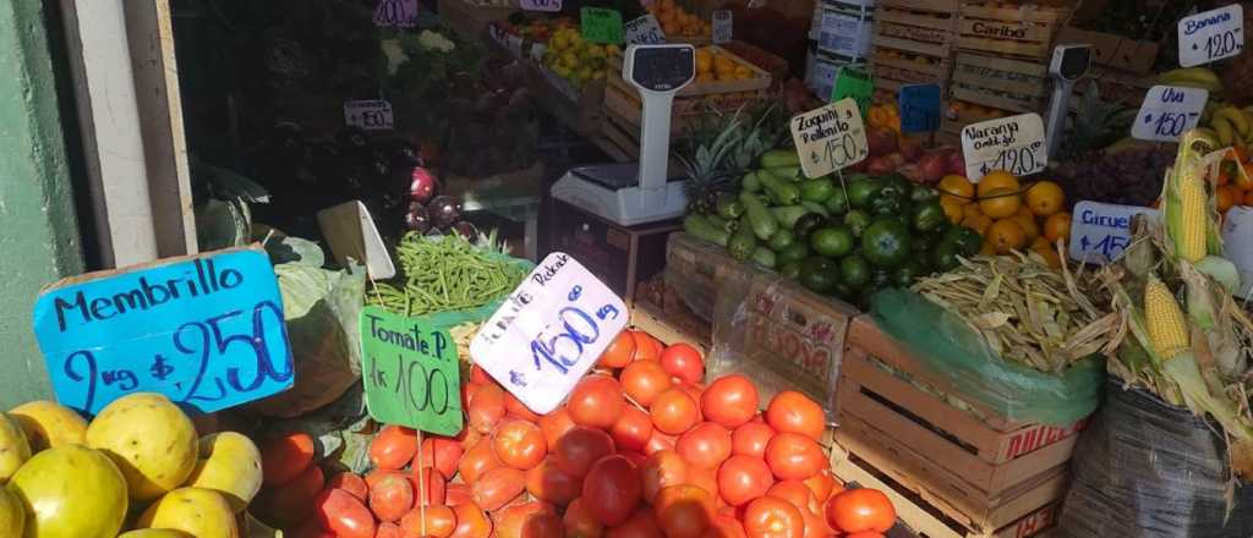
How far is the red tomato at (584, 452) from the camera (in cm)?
198.7
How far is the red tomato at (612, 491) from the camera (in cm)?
183.2
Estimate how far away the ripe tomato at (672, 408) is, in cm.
214.1
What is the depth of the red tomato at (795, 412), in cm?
213.9
